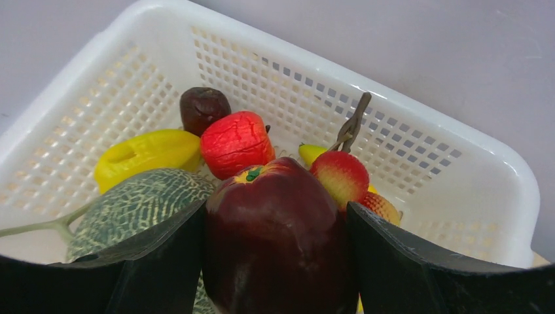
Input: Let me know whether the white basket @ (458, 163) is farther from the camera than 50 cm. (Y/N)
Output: N
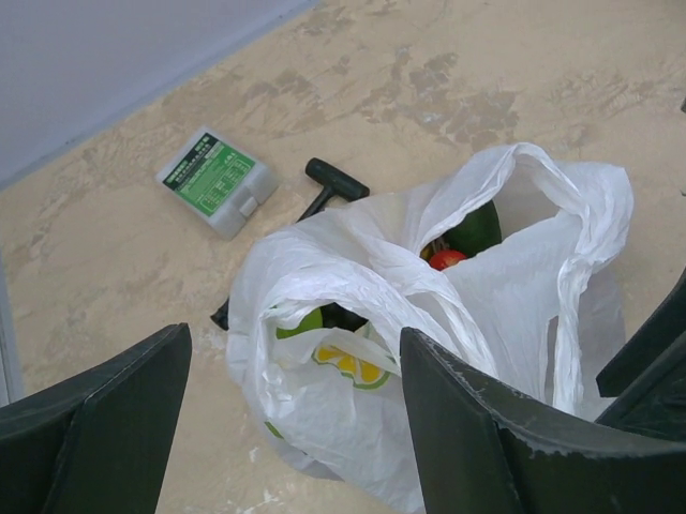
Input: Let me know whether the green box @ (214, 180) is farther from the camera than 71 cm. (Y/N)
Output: N
